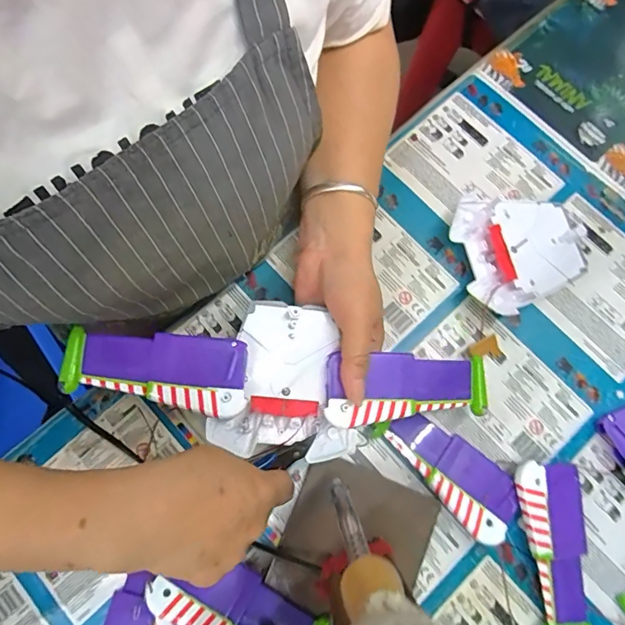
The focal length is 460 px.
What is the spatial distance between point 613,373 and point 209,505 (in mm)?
335

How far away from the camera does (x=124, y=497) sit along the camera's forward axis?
0.782 feet

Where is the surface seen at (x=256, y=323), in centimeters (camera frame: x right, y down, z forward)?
(-4.1, 0.8, 33.5)

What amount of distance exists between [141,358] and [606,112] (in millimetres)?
467

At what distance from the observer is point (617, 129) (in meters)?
0.429

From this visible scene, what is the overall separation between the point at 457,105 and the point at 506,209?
123 mm

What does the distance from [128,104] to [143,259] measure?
0.086 metres

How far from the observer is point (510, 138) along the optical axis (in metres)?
0.427

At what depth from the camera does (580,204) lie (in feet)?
1.352

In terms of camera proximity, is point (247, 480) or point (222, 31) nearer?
point (222, 31)

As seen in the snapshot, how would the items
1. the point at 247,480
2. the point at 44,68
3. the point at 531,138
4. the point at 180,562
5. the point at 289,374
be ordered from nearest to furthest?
the point at 44,68 < the point at 180,562 < the point at 247,480 < the point at 289,374 < the point at 531,138

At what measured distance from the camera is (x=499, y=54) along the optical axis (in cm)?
45.0

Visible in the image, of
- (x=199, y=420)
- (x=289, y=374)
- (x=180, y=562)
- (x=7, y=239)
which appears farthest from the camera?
(x=199, y=420)

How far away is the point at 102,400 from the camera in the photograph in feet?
1.210

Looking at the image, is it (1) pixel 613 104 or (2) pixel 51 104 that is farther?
(1) pixel 613 104

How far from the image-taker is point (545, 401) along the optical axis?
373 mm

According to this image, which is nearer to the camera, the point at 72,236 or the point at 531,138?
the point at 72,236

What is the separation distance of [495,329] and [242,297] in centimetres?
21.5

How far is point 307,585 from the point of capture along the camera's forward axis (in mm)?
324

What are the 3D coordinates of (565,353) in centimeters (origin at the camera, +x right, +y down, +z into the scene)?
(21.1, 3.4, 38.3)

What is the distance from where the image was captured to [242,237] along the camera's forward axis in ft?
0.994

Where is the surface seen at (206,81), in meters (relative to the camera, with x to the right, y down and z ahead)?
(-0.053, -0.117, 0.231)

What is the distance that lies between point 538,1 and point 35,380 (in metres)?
0.999
